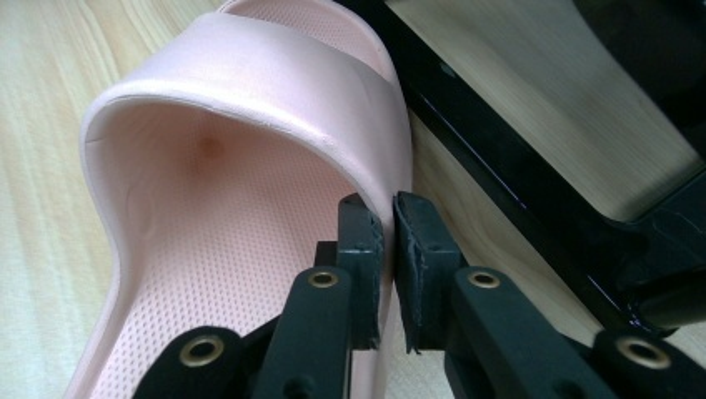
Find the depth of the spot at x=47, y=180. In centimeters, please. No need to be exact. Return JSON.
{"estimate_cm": 16}

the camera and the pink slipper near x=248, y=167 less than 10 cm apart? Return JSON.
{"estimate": false}

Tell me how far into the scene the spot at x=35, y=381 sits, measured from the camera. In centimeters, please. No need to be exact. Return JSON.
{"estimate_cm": 13}

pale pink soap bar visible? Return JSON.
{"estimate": false}

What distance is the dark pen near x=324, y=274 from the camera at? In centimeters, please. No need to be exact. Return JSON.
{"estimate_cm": null}

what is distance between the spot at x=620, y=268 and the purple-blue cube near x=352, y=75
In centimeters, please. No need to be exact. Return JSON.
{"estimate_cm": null}

